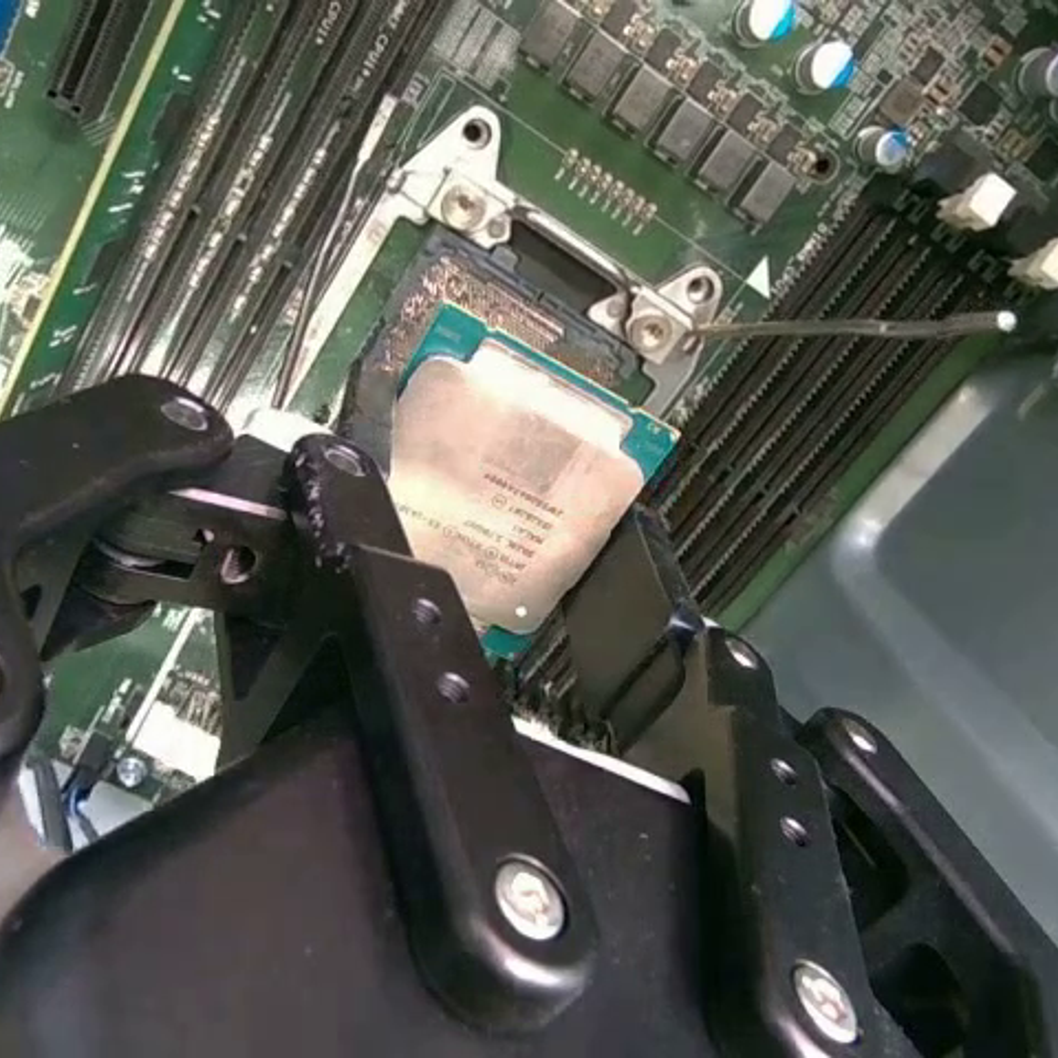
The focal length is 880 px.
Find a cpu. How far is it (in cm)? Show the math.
Location: (536, 488)
Opposite edges: (395, 403), (598, 555)
Span in the image = √((598 − 395)² + (555 − 403)²) = 254 px
Actual span ≈ 4.3 cm
Depth = focal length × actual span / span in the image = 880 × 4.3 / 254 = 14.9 cm
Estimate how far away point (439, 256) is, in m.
0.179
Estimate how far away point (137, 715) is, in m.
0.231
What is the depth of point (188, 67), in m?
0.151
